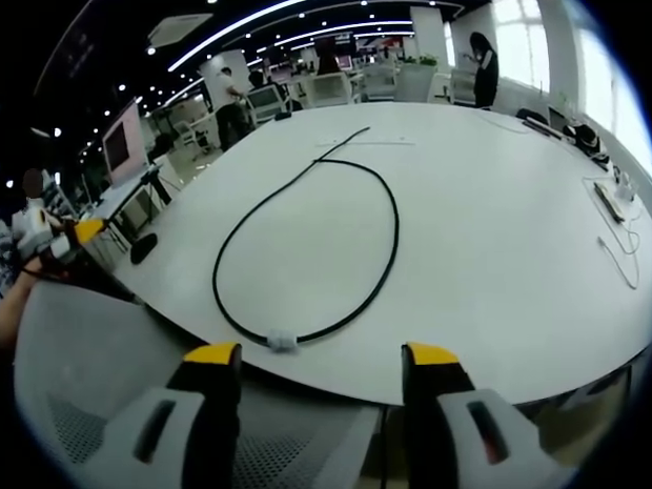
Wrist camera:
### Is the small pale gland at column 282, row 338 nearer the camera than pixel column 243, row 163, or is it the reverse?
The small pale gland at column 282, row 338

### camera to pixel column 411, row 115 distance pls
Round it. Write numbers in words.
Seventy-one centimetres

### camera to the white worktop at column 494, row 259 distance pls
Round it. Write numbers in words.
Twenty-four centimetres

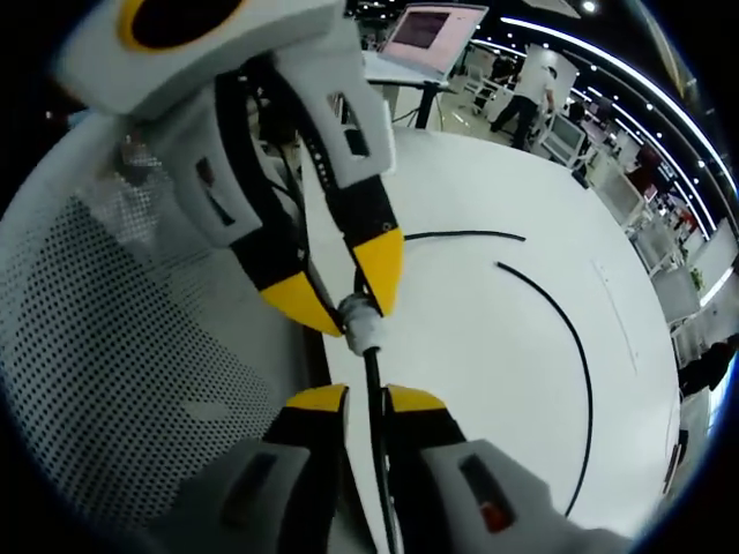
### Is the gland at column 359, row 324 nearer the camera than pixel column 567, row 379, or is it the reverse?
The gland at column 359, row 324

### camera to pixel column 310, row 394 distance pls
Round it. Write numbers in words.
Nine centimetres

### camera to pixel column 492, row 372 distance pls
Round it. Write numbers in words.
Twenty-two centimetres

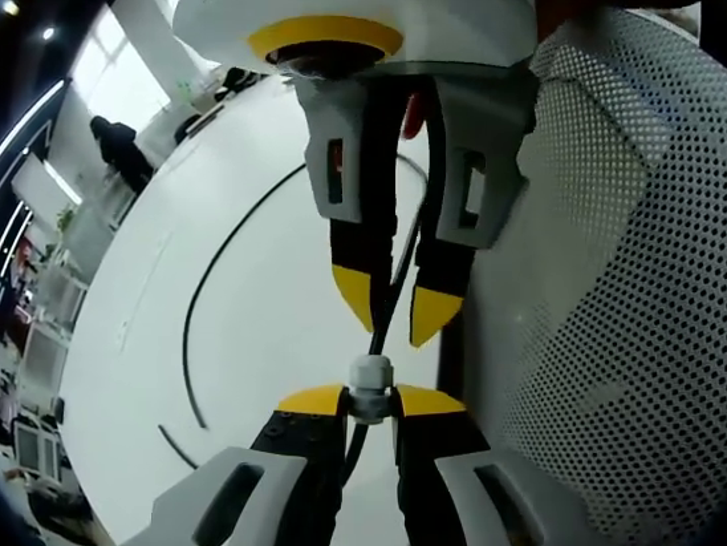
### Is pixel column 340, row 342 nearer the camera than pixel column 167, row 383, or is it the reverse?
Pixel column 340, row 342

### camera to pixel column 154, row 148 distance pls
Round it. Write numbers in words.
One hundred seven centimetres

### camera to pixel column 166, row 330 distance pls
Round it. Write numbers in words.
Thirty-six centimetres

